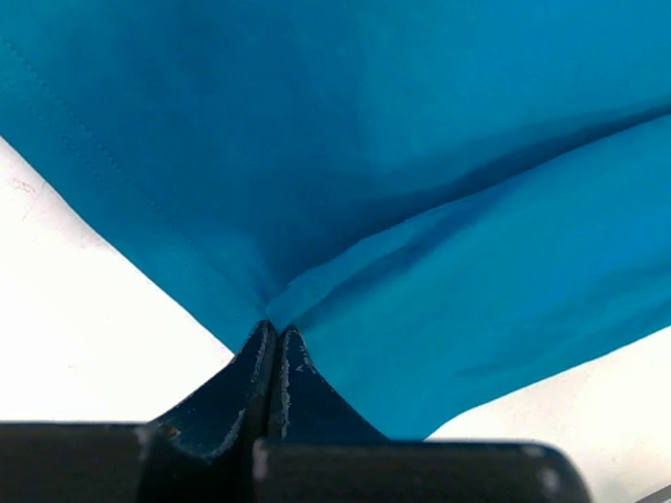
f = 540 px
* **pixel [174, 306] range from camera (mm):** 189
* **farther from camera (pixel [327, 4] vs pixel [222, 256]):** pixel [222, 256]
* **pixel [593, 116] depth (mm):** 191
* **viewer distance to pixel [78, 294] (mm):** 177
* **measured depth of pixel [148, 34] (mm):** 144
* **pixel [264, 241] observed depth (mm):** 185
